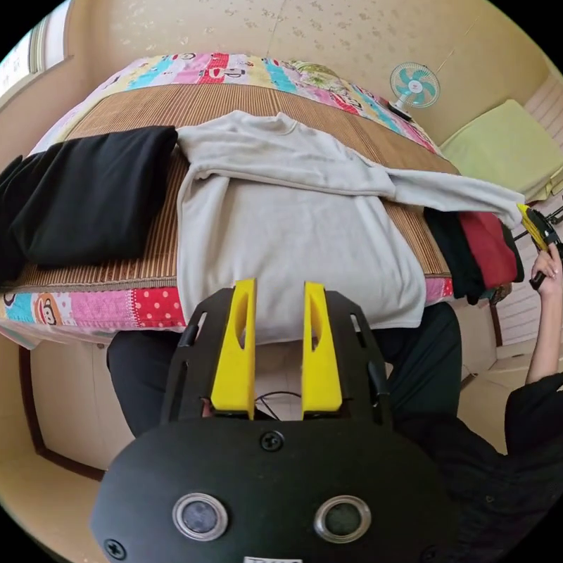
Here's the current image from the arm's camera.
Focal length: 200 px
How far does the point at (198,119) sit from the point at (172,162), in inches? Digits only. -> 8.4
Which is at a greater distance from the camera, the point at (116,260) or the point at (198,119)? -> point at (198,119)
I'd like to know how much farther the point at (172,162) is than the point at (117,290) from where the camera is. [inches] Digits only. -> 4.0
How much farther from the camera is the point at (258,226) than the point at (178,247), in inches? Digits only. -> 1.9
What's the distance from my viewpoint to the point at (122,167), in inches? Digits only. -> 9.2
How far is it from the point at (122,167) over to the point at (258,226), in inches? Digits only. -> 10.1
